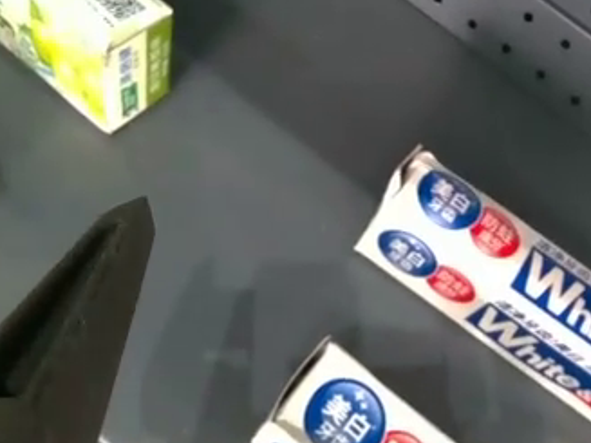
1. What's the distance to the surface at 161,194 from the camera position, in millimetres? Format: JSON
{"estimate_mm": 262}
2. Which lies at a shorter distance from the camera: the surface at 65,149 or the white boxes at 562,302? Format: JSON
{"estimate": "white boxes at 562,302"}
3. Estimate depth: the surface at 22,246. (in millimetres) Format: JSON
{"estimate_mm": 239}
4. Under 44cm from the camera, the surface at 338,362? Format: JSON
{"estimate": true}
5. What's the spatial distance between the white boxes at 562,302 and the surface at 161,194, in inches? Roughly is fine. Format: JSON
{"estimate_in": 7}
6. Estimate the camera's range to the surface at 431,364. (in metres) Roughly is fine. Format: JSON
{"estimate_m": 0.25}
